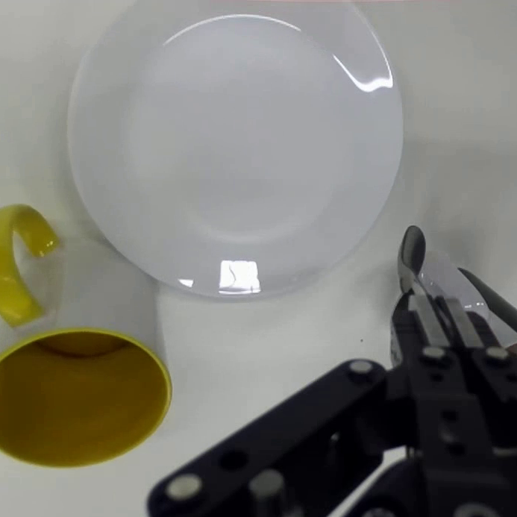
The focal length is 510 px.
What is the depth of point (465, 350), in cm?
13.2
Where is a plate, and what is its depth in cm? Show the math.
Position in the image: (234, 114)
Opposite edges: (69, 148), (400, 148)
Apparent span = 400 − 69 = 331 px
Physical span ≈ 18.9 cm
Distance = focal length × physical span / apparent span = 510 × 18.9 / 331 = 29.1 cm
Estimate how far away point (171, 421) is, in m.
0.38
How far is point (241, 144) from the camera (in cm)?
30.2
